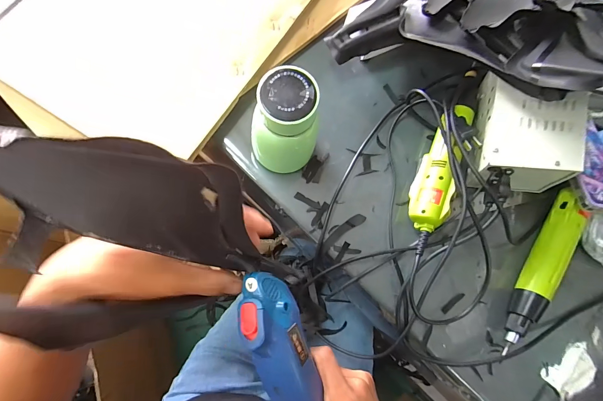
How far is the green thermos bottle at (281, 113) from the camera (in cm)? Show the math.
Edges: (287, 65), (282, 173)
True size parallel to the image plane ≈ 12.8 cm
Apparent size = sqrt((287 - 282)^2 + (173 - 65)^2) = 108 px
Focal length ≈ 310 px
Depth = focal length * true size / apparent size = 310 * 12.8 / 108 = 36.7 cm
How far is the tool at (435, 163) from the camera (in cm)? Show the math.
Edges: (456, 105), (425, 231)
True size parallel to the image plane ≈ 17.0 cm
Apparent size = sqrt((456 - 425)^2 + (231 - 105)^2) = 130 px
Depth = focal length * true size / apparent size = 310 * 17.0 / 130 = 40.5 cm
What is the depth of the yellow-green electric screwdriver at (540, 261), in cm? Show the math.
Edges: (577, 193), (501, 355)
True size parallel to the image plane ≈ 23.1 cm
Apparent size = sqrt((577 - 501)^2 + (355 - 193)^2) = 179 px
Depth = focal length * true size / apparent size = 310 * 23.1 / 179 = 40.0 cm
